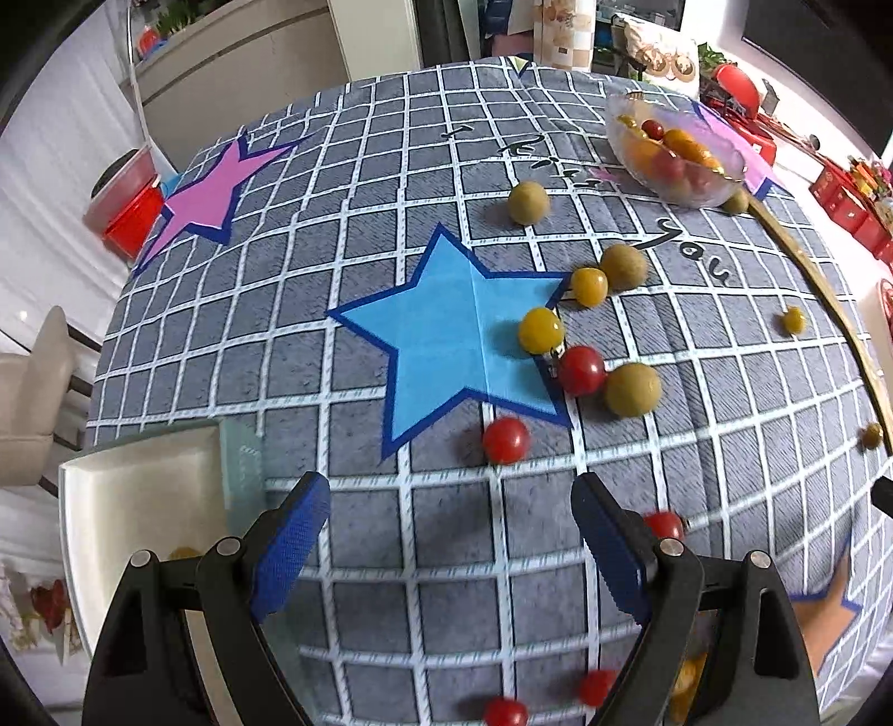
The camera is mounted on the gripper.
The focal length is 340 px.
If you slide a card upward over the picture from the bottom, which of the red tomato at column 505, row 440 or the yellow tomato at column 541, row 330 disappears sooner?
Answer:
the red tomato
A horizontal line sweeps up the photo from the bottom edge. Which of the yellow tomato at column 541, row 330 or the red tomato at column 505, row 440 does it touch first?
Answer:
the red tomato
